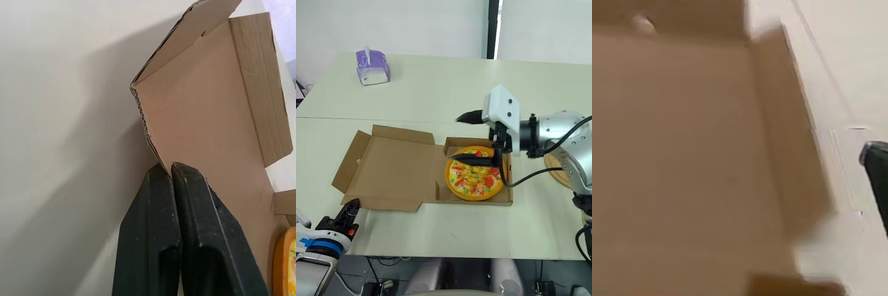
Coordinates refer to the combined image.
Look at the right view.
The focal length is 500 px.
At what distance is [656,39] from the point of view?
40.3 cm

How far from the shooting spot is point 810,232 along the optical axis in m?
0.316

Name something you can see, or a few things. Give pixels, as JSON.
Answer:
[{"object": "lid", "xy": [633, 109]}]

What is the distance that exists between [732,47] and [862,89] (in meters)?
0.132

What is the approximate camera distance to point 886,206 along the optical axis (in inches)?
4.01

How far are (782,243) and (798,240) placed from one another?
0.40 inches

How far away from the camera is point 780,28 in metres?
0.405

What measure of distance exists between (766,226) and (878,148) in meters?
0.228

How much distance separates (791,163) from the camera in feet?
1.143

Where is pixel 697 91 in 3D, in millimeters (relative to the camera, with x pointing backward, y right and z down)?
(-383, -33, -43)

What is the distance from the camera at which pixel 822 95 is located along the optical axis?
0.454m

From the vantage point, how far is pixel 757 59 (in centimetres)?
41.7

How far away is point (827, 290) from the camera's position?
0.272m

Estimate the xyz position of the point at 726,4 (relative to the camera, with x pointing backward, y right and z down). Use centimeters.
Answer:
(-40.5, -1.2, -11.7)
